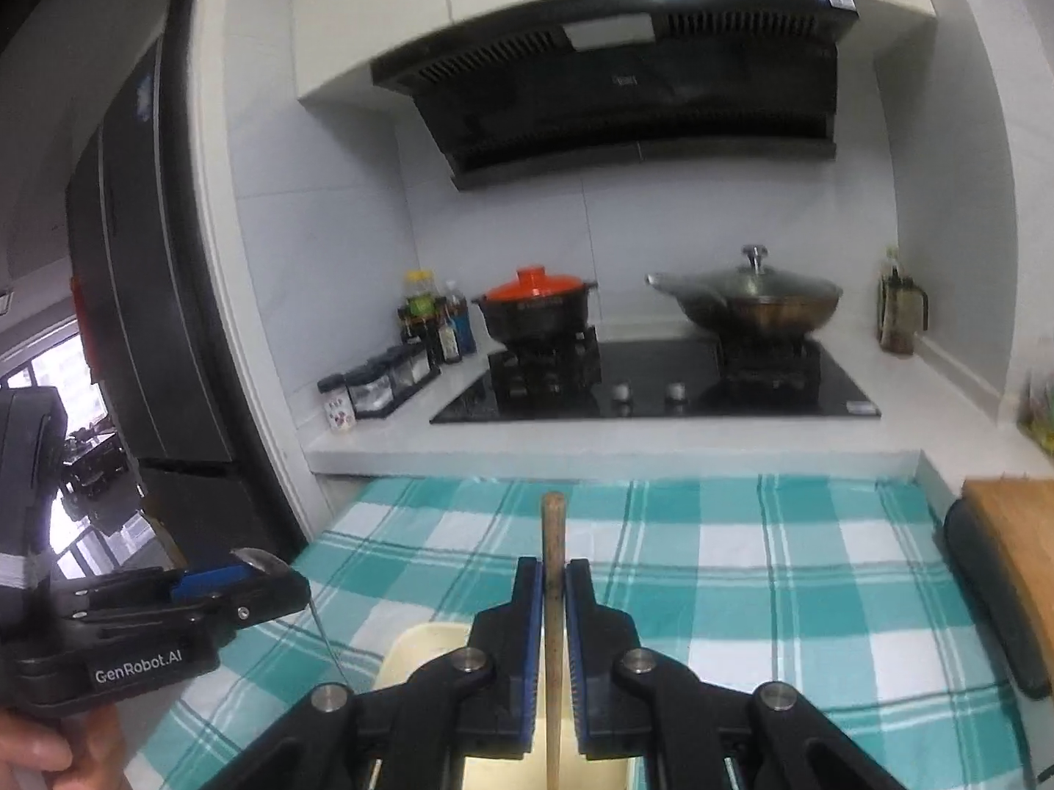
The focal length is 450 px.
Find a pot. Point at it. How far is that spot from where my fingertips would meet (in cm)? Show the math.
Where the fingertips would meet: at (553, 574), depth ≈ 12.9 cm
Pot: at (540, 305), depth ≈ 76.3 cm
Forward = object depth − fingertip depth = 76.3 − 12.9 = 63.4 cm
Right of the fingertips ≈ -1.8 cm
Down from the fingertips ≈ -29.0 cm
Total distance = √(forward² + right² + down²) = √(63.4² + (-1.8)² + (-29.0)²) = 69.7 cm
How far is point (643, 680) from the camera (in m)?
0.069
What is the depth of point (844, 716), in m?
0.256
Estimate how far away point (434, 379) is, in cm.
99.2
